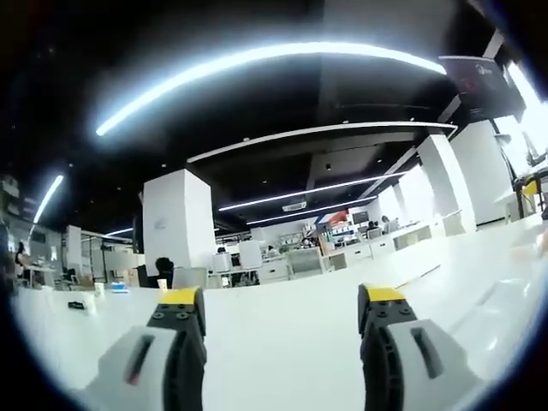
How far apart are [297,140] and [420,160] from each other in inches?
159.97

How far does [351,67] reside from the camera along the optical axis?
1797 mm

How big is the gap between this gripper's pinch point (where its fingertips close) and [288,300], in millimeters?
576

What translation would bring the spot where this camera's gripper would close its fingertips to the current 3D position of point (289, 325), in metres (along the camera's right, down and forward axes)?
(0.030, 0.245, 0.244)

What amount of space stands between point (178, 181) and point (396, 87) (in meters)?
4.171

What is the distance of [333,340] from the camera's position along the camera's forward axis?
10.01 inches

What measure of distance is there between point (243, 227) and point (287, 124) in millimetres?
3322

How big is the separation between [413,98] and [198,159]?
430.6 centimetres

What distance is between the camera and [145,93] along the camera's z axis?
1336mm

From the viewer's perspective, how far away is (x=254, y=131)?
2.816 m

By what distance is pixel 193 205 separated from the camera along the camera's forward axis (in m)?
3.020

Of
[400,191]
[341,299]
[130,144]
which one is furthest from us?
[400,191]

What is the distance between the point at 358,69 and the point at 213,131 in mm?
2386

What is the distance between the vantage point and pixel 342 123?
272.3 cm

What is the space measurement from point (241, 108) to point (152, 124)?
4.477 feet

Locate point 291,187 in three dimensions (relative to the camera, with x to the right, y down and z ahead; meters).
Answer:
(0.351, -0.476, 4.949)

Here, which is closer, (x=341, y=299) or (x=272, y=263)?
(x=341, y=299)

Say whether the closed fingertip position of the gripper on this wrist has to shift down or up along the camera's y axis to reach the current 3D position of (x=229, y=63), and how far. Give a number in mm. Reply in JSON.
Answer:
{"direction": "up", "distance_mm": 1452}

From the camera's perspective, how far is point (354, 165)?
444.2 cm

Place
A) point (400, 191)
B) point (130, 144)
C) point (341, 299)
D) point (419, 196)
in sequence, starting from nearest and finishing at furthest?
point (341, 299) → point (130, 144) → point (419, 196) → point (400, 191)

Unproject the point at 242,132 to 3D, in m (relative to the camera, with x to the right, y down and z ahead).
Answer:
(-0.590, -1.181, 2.763)

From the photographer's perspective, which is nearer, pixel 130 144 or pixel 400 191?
pixel 130 144

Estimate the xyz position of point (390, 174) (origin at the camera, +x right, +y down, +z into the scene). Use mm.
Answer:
(3544, -954, 4880)

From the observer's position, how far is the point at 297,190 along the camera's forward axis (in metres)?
5.169

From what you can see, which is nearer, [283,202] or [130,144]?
[130,144]

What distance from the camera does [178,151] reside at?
272.4 cm

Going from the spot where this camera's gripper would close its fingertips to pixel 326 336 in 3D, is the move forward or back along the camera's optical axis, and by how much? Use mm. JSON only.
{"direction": "forward", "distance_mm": 153}
